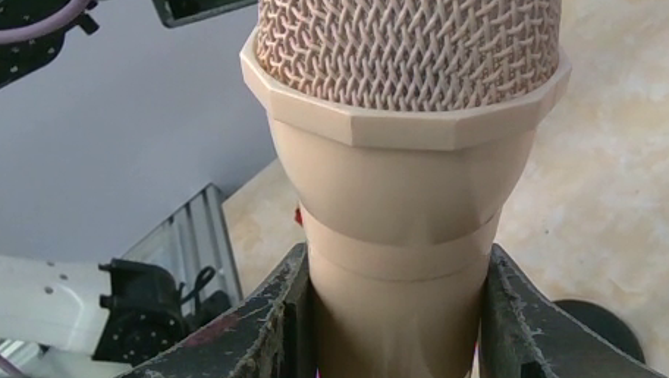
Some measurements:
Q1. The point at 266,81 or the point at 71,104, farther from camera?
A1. point at 71,104

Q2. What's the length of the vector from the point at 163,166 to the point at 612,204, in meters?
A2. 0.585

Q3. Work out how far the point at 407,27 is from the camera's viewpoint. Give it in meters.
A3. 0.085

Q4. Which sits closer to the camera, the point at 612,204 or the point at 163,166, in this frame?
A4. point at 612,204

